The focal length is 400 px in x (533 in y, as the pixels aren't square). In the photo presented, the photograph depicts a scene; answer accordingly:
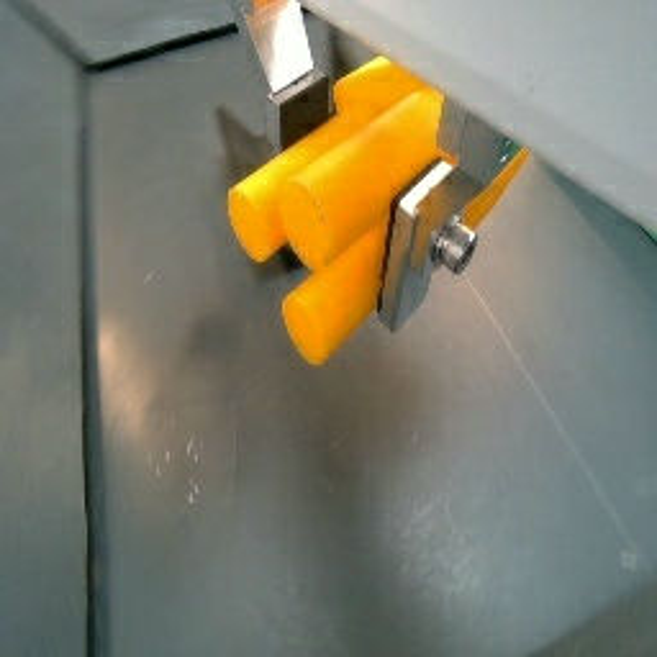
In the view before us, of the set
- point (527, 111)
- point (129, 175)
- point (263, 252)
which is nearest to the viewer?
point (527, 111)

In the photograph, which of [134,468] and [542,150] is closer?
[542,150]

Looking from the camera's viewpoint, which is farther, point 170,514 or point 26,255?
point 26,255

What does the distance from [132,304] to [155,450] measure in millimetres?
90

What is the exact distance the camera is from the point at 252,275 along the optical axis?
0.284 m

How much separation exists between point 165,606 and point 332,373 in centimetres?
12.6

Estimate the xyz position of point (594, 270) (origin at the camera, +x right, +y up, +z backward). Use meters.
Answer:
(0.186, 0.031, -0.270)

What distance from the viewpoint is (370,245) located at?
12.0cm

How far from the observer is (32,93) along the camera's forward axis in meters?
0.352

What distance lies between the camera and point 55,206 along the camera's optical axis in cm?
29.8

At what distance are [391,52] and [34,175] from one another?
325mm

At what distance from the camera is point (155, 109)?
1.279 ft

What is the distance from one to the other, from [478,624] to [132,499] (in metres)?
0.179

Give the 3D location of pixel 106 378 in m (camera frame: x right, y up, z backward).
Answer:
(-0.134, -0.022, -0.251)

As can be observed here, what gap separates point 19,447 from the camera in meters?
0.197

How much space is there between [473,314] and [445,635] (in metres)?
0.143

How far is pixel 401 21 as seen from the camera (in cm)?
7.2

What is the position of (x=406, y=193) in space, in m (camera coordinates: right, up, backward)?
(0.022, 0.026, -0.103)

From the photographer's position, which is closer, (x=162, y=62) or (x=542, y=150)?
(x=542, y=150)

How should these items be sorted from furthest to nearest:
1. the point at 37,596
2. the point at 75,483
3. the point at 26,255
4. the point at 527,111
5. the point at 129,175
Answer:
the point at 129,175 > the point at 26,255 > the point at 75,483 > the point at 37,596 > the point at 527,111

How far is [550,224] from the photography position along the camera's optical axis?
0.959 feet

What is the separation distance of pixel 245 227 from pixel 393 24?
0.068 metres

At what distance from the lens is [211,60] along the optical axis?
42.8 centimetres
